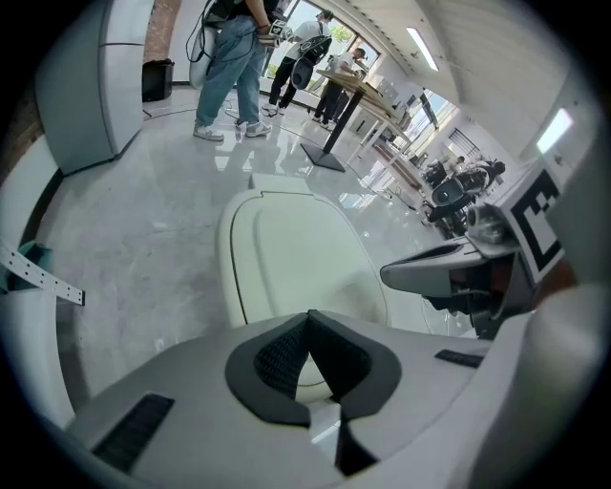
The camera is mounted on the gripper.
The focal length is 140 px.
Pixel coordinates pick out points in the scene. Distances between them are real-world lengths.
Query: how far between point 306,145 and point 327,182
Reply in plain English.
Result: Looks like 58.1 cm.
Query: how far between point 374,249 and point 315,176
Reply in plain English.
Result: Looks like 70.0 cm.
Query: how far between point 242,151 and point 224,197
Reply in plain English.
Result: Looks like 48.9 cm.
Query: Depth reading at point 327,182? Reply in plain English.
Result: Close to 108.7 cm.
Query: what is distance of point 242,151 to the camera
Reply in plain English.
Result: It's roughly 86.3 cm from the lens.
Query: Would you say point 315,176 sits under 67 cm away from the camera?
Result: No
